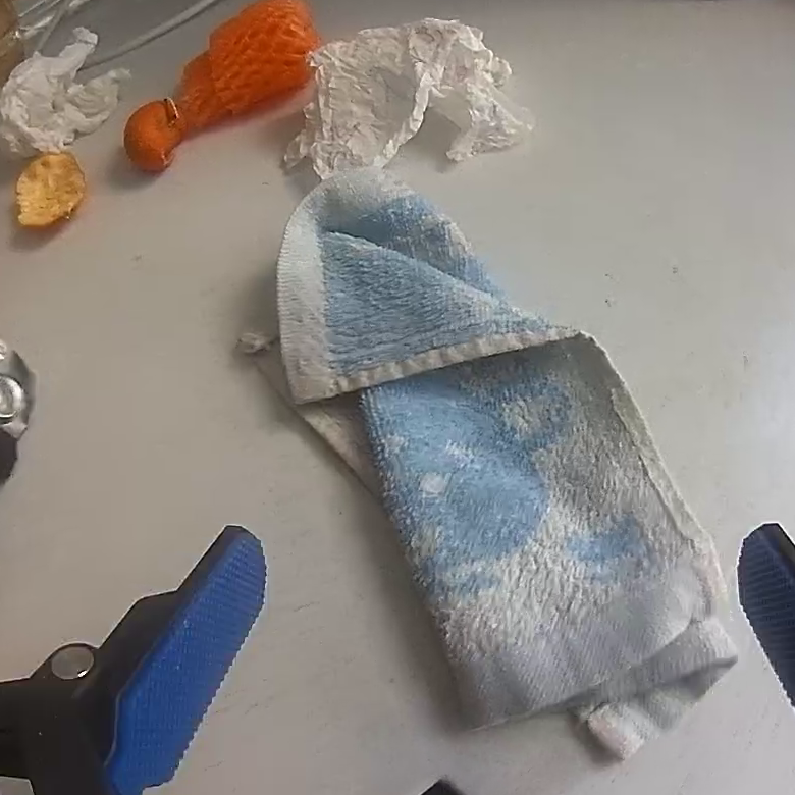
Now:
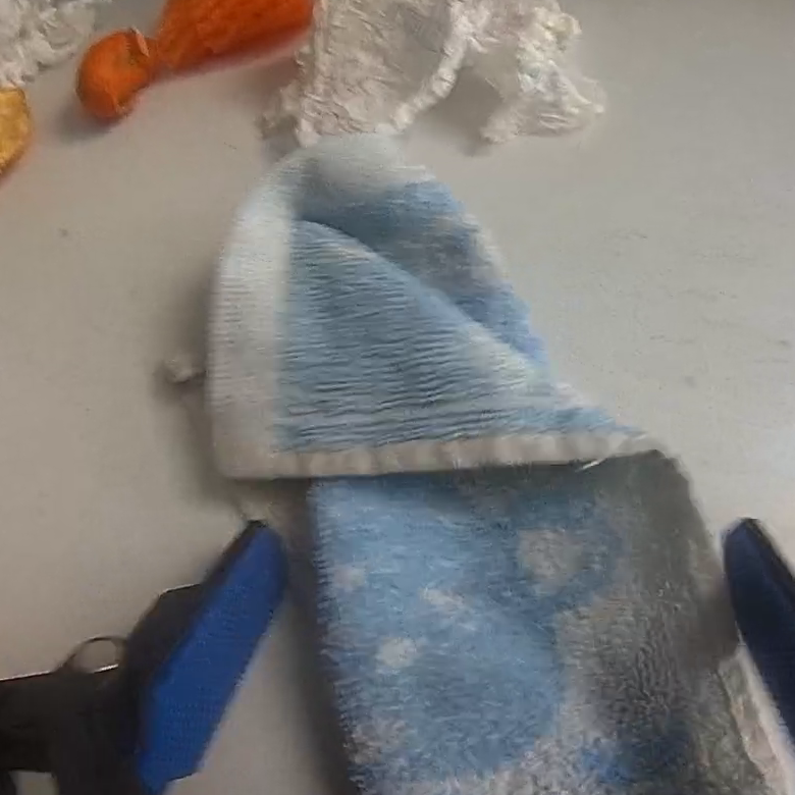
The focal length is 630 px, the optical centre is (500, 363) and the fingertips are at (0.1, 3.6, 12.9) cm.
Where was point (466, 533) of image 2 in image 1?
[467, 410]
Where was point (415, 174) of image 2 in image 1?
[401, 191]
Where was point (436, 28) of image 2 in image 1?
[407, 83]
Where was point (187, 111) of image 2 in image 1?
[220, 159]
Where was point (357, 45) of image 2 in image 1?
[350, 100]
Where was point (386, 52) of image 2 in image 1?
[373, 104]
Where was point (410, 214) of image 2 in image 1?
[401, 218]
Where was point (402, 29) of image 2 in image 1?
[382, 86]
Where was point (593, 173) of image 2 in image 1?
[530, 175]
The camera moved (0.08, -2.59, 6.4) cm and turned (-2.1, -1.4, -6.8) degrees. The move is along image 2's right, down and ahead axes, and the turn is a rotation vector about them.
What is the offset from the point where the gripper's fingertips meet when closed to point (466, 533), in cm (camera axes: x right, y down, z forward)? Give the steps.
Same point in image 1: (467, 410)
Lens distortion: small
Corrected for the turn = (467, 410) rotated by (2.1, 1.4, 6.8) degrees = (478, 384)
Shift in y = 384 - 533 = -149 px
Pixels from centre = 384 - 363 = 21 px
Depth = (focal length * move down - pixels from centre * move ahead) / shift = (630 * (-2.59) - 21 * 6.4) / (-149) = (-1631.7 - 134.4) / (-149) = -1766.1 / (-149) = 11.9 cm
Right of the camera = (x - centre x) * depth / focal length = (466 - 500) * 11.9 / 630 = -0.6 cm
Down from the camera = (y - centre y) * depth / focal length = (533 - 363) * 11.9 / 630 = 3.2 cm
Offset = (right, down, depth) - fingertips = (-0.6, 3.2, 11.9) - (0.1, 3.6, 12.9) = (-0.7, -0.4, -1.0) cm
Between the fingers? yes
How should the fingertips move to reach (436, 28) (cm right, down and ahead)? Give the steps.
Same point in image 1: (407, 83)
Lens distortion: large, but it has little effect on this depth
Corrected for the turn = (407, 83) rotated by (2.1, 1.4, 6.8) degrees = (457, 47)
Shift in x = 457 - 436 = 21 px
Pixels from centre = 457 - 500 = -43 px
Depth = (focal length * move right - pixels from centre * move ahead) / shift = (630 * 0.08 - (-43) * 6.4) / 21 = (50.4 - (-275.2)) / 21 = 325.6 / 21 = 15.5 cm
Right of the camera ~ -1.8 cm
Down from the camera ~ -9.2 cm
Offset = (right, down, depth) - fingertips = (-1.8, -9.2, 15.5) - (0.1, 3.6, 12.9) = (-1.9, -12.8, 2.6) cm
Between the fingers? no
